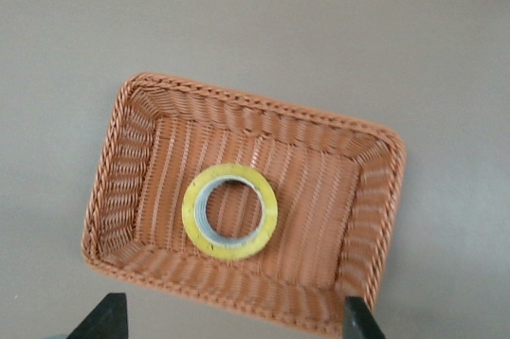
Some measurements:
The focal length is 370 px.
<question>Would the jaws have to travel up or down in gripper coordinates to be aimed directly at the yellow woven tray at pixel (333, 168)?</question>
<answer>For pointing at the yellow woven tray at pixel (333, 168), the required vertical shift in the gripper's frame is up.</answer>
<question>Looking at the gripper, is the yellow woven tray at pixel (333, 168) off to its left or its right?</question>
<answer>For the yellow woven tray at pixel (333, 168), it's right.</answer>
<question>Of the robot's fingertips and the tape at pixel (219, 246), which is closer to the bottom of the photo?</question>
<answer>The robot's fingertips are nearer the bottom of the photo than the tape at pixel (219, 246).</answer>
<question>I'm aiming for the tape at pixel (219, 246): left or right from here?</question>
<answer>Left!</answer>
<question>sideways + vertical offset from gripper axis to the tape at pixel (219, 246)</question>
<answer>To center the tape at pixel (219, 246) on the tool axis, the gripper moves 37 mm left and 44 mm down.</answer>
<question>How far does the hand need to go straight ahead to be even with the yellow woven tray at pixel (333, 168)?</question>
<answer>316 mm.</answer>
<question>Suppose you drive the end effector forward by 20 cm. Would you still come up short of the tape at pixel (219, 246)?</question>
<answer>Yep.</answer>
